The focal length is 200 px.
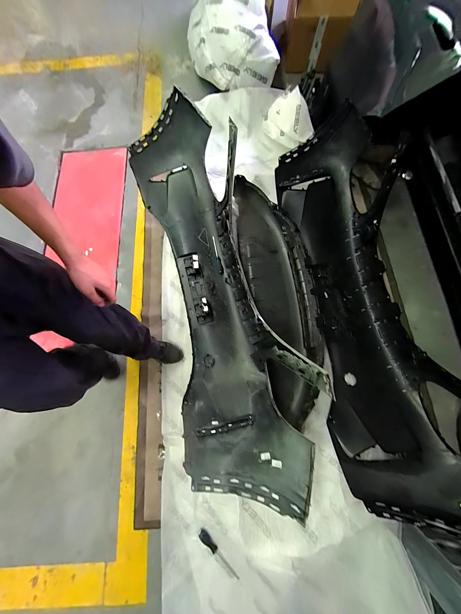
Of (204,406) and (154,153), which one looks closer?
(204,406)

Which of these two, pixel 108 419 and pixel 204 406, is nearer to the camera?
pixel 204 406

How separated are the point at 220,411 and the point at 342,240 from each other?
125.5cm

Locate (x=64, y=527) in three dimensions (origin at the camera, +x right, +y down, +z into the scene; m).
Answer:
(-0.863, 1.146, 1.064)

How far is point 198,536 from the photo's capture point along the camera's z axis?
38.56 inches

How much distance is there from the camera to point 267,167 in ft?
4.889

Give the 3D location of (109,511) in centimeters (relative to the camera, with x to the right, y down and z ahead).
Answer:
(-62.7, 106.0, 105.8)

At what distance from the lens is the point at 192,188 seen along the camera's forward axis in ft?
4.460

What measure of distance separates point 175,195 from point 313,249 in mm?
990

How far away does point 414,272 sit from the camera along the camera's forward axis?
4.344ft

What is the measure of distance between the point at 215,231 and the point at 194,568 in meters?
1.753

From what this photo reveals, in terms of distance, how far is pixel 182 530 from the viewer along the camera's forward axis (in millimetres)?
988

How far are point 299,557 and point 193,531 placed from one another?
0.488 metres

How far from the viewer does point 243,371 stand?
1.055 m

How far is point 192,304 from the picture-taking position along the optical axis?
4.134 ft

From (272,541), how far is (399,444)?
0.701 metres

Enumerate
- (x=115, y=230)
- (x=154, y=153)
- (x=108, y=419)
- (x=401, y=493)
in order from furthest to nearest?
(x=115, y=230), (x=154, y=153), (x=108, y=419), (x=401, y=493)

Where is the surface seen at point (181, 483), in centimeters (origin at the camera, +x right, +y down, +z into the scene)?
(-24.8, 88.9, 103.1)

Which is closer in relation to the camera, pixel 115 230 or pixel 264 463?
pixel 264 463

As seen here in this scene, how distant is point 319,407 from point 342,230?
1.088m

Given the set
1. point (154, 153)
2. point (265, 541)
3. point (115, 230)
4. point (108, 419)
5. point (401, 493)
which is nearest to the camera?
point (401, 493)

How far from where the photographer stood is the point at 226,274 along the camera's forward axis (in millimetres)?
1298

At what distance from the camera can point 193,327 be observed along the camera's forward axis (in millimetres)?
1217
